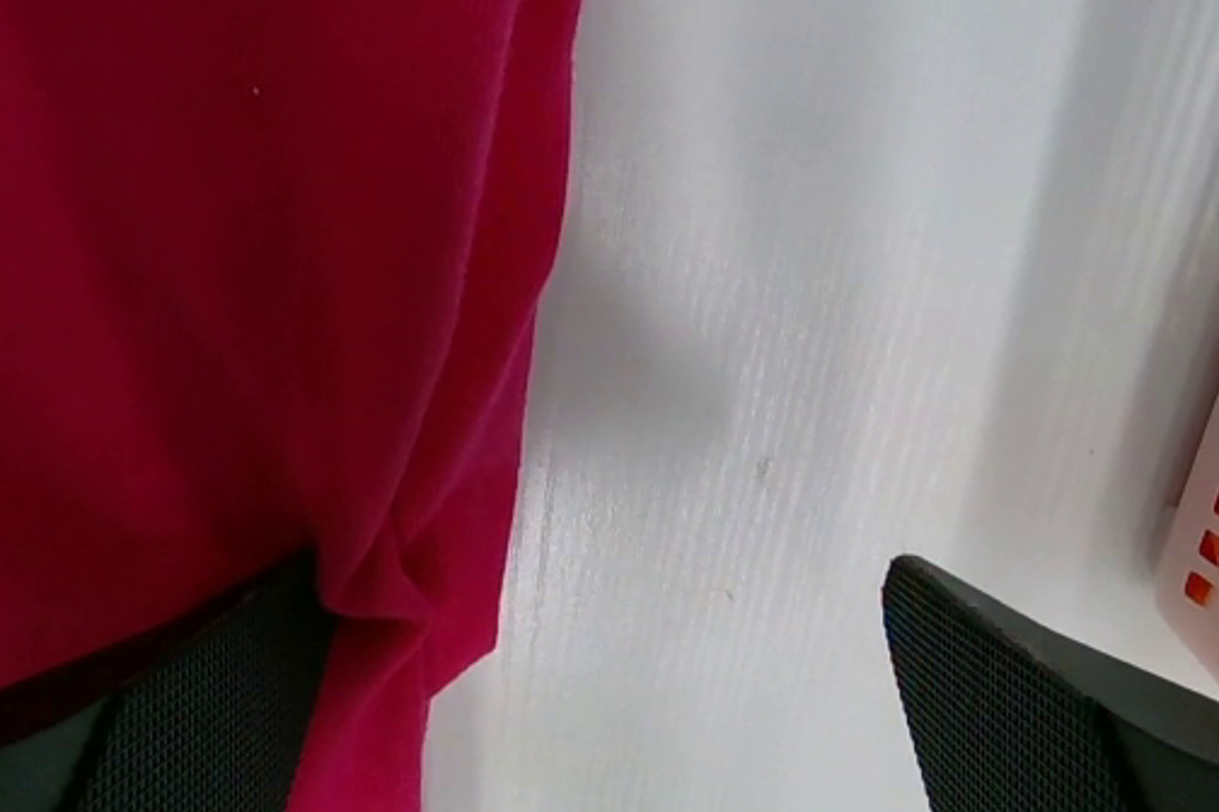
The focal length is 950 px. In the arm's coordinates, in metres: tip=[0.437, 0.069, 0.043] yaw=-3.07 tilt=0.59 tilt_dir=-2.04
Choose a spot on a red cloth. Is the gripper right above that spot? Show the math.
Red cloth: pixel (204, 155)
Spot straight below the gripper: (550, 500)
Offset right in the picture ≈ -0.050 m
Offset up in the picture ≈ 0.063 m
Picture right, in the arm's axes = (cos(yaw), sin(yaw)) = (cos(-3.07), sin(-3.07)) = (-0.997, -0.072)
Picture up, in the arm's axes = (-sin(yaw), cos(yaw)) = (0.072, -0.997)
Move = offset right * picture right + offset up * picture up = -0.050 * (-0.997, -0.072) + 0.063 * (0.072, -0.997) = (0.054, -0.059) m
Target = tip + move = (0.437, 0.069) + (0.054, -0.059) = (0.491, 0.010) m
Length of the move = sqrt(0.054^2 + (-0.059)^2) = 0.080 m
Lined up (within 0.02 m)? 0.080 >= 0.02, so no
